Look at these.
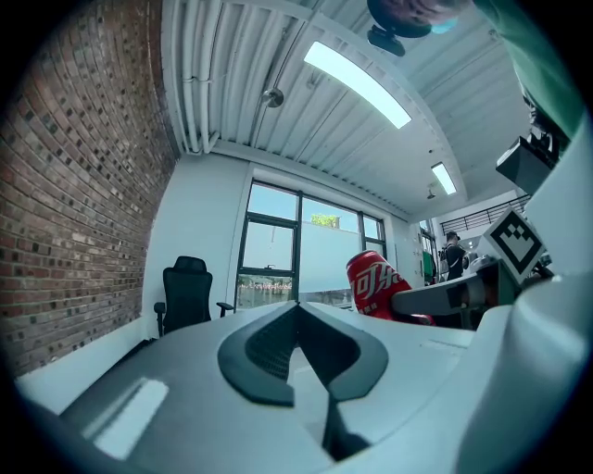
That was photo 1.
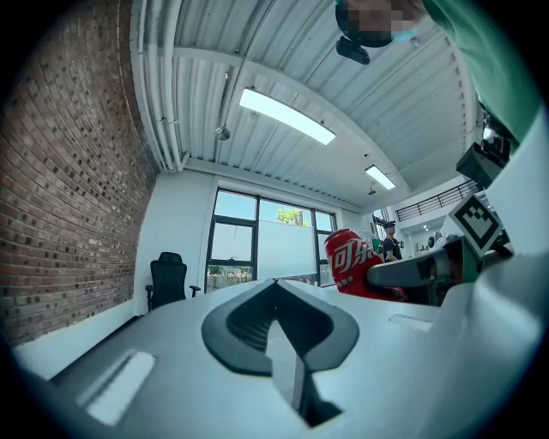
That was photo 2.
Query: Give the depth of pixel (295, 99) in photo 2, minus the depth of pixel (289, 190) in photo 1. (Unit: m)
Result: -1.3 m
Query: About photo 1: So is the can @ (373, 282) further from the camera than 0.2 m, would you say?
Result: nope
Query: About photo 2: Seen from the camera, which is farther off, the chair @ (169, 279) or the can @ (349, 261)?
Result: the chair
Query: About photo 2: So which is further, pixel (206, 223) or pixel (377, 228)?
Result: pixel (377, 228)
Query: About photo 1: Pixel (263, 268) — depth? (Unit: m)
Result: 2.0 m
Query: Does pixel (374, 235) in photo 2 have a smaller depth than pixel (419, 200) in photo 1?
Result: nope
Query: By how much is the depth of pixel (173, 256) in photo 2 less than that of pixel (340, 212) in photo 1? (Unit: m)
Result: 1.5 m
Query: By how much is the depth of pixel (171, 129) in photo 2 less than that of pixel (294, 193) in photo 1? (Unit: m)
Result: 1.4 m
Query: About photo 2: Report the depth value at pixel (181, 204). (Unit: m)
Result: 2.0 m
